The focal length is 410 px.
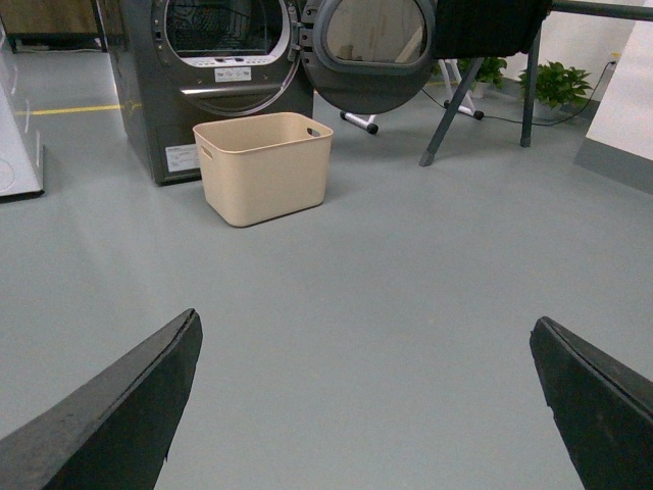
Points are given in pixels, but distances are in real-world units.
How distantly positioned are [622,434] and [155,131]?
4.544 feet

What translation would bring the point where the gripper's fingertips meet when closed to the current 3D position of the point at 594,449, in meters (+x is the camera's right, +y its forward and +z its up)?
(0.045, -0.021, -0.018)

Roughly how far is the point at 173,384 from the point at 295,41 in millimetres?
1462

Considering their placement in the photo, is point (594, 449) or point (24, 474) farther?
point (594, 449)

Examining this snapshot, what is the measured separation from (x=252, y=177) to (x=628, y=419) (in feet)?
3.70

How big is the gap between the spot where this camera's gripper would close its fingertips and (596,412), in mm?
51

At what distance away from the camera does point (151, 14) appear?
3.655ft

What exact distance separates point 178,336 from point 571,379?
85 mm

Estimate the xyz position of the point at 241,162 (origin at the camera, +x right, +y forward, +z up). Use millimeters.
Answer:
(-229, 1101, 238)

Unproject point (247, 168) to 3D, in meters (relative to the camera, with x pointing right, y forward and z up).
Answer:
(-0.216, 1.120, 0.225)

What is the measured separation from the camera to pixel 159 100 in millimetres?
1225

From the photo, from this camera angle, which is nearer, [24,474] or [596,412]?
[24,474]

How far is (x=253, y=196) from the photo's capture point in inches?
46.35

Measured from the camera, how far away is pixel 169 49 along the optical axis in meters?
1.18

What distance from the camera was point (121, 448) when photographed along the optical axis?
70mm

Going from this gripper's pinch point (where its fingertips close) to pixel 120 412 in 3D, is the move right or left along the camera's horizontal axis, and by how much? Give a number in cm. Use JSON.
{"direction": "left", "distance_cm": 4.3}

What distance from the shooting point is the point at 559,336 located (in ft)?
0.30

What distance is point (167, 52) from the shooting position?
3.864 feet

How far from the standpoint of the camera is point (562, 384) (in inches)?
3.49

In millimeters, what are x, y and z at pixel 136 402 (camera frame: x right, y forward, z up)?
(-34, 72, -27)

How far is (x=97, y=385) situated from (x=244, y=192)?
111.3 cm

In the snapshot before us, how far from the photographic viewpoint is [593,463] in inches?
3.18

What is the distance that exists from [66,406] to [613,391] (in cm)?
9.6
